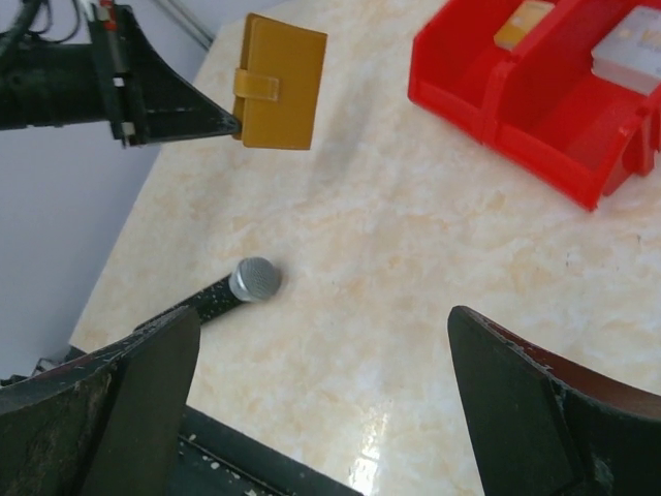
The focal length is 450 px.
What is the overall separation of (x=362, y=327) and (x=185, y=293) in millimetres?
299

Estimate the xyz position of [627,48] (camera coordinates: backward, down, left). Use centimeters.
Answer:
(-36.9, -16.8, -24.9)

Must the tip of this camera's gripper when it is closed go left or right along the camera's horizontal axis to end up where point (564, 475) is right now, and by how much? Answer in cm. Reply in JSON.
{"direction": "right", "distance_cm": 4.3}

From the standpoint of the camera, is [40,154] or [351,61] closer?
[351,61]

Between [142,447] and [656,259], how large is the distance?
35.5cm

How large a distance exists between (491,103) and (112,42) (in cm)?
30.0

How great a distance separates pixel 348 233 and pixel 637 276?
0.274 meters

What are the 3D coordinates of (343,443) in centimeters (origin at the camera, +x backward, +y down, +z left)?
(-39.7, 17.5, -1.1)

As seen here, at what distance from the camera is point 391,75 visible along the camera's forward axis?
1.876 ft

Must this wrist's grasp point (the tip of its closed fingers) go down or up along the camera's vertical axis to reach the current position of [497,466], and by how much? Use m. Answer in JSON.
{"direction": "down", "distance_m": 0.030}

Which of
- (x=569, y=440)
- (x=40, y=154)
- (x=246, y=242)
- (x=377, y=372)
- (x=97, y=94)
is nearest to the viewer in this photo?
(x=569, y=440)

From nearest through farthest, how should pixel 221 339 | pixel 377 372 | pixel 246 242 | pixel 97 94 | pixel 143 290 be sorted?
pixel 97 94
pixel 377 372
pixel 221 339
pixel 246 242
pixel 143 290

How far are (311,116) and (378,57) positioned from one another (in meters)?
0.258

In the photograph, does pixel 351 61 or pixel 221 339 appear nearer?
pixel 221 339

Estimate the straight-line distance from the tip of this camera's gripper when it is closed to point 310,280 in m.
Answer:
0.354

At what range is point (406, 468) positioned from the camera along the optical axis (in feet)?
1.170

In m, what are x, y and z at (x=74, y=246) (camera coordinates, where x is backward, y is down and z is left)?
(-0.818, -0.003, 0.469)

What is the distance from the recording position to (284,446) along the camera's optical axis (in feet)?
1.413

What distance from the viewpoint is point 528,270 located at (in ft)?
1.207

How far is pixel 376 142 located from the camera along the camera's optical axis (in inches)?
21.03

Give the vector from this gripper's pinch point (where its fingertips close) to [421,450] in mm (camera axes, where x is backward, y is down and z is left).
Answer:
(-207, 141, -76)

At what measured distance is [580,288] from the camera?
0.339 metres

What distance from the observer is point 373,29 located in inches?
25.01

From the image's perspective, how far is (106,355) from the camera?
0.315ft

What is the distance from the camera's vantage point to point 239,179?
669 millimetres

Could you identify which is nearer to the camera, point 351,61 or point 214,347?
point 214,347

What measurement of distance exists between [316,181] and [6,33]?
0.339 meters
